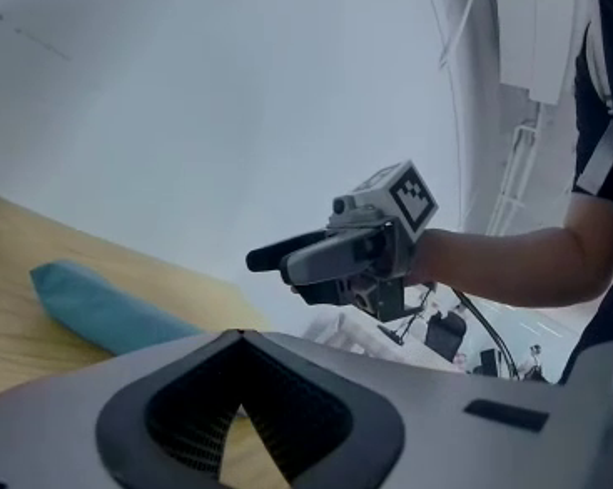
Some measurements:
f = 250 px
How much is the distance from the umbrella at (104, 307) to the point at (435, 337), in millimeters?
2507 millimeters
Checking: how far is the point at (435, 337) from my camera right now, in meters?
2.182 meters
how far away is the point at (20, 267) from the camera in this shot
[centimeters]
17.0 centimeters
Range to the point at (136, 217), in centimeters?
39.5 centimeters
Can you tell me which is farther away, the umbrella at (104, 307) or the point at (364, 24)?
The point at (364, 24)
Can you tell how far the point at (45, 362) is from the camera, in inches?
5.1 inches
